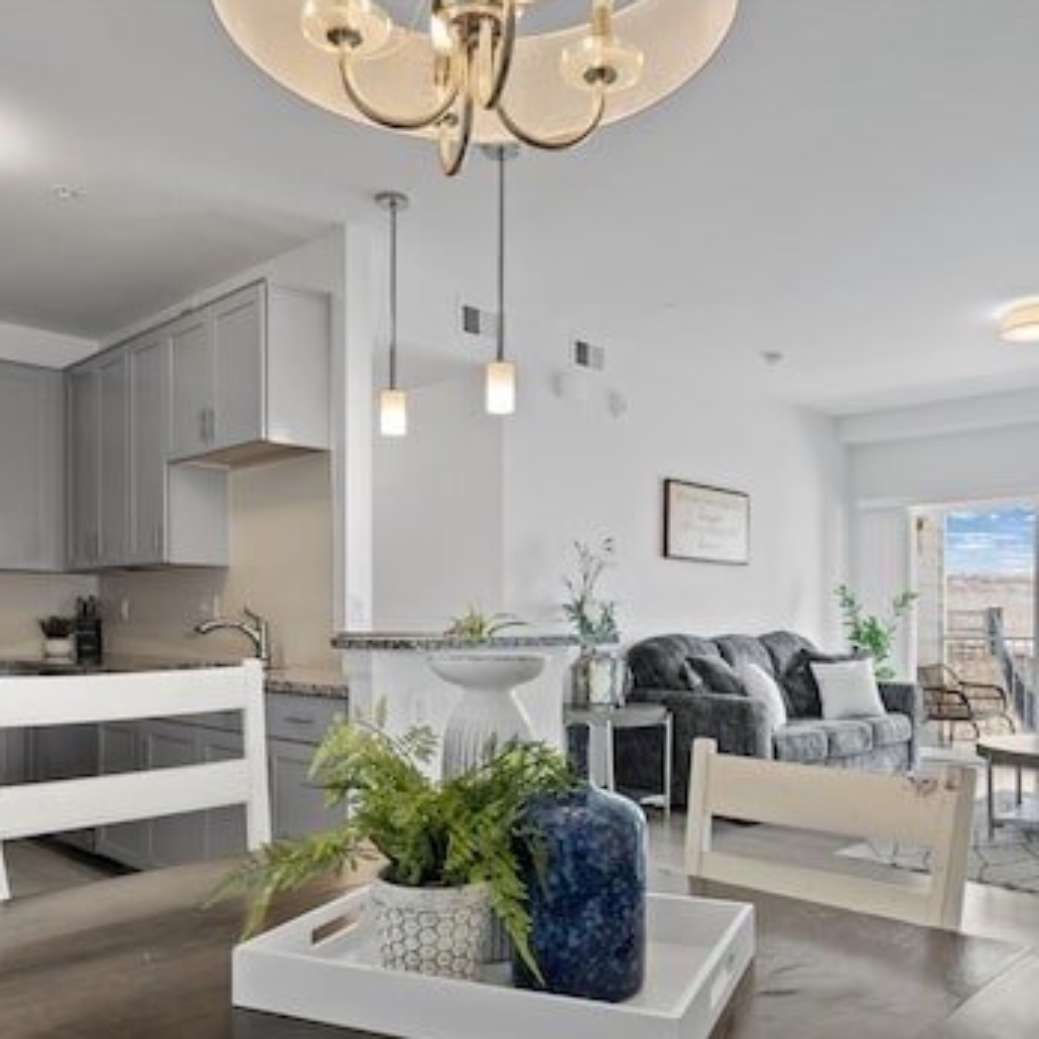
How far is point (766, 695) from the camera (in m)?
5.50
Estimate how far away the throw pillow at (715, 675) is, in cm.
547.7
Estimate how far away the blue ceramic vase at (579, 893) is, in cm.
85.6
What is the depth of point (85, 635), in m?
5.37
